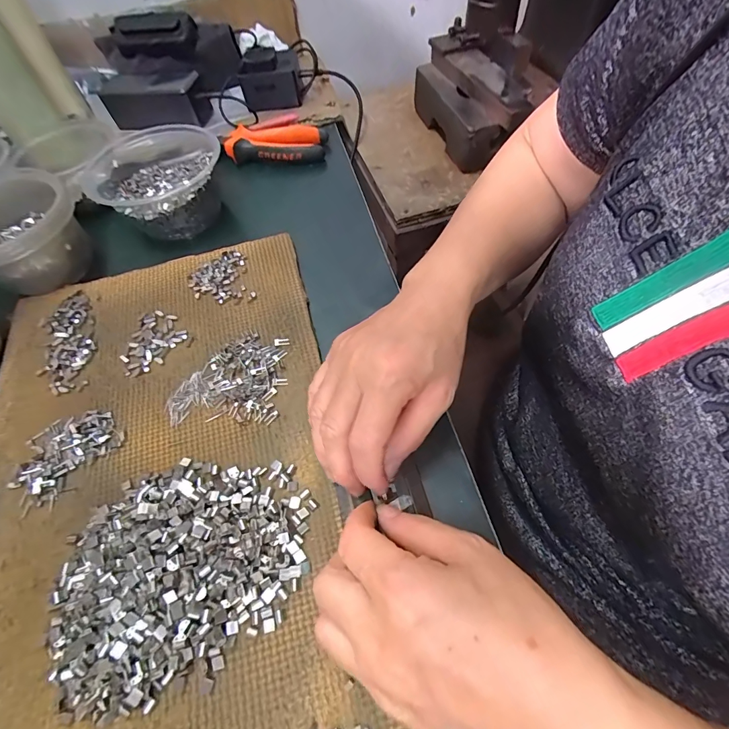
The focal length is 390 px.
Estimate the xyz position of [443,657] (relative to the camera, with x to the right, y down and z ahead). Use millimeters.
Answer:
(31, 115, 151)

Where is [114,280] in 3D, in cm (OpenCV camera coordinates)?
(-24.4, -8.2, 38.8)

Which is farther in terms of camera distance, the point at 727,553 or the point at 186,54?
the point at 186,54

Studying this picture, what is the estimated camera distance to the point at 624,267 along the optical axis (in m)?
0.183

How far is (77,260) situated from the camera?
39.0cm

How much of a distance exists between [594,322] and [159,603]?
27.9 cm

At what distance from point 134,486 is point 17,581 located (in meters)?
0.085

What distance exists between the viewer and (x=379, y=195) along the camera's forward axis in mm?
476

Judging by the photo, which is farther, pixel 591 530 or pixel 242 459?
pixel 242 459

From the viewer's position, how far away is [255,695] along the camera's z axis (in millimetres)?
205

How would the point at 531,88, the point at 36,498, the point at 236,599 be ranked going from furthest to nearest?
the point at 531,88 → the point at 36,498 → the point at 236,599

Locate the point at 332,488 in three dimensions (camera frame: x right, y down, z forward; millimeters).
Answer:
(-21, 82, 260)

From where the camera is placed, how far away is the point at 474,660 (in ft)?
0.486

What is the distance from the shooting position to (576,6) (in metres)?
0.393

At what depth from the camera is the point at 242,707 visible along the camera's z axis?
204mm

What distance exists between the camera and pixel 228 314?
351 mm

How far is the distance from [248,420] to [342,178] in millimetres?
356

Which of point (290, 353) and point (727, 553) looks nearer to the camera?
point (727, 553)

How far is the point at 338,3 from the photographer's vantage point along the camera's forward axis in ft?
1.861

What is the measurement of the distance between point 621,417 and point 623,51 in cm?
20.2

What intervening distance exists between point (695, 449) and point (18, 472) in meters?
0.407

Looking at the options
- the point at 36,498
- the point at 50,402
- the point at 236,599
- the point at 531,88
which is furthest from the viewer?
the point at 531,88

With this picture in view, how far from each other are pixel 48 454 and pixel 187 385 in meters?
0.106
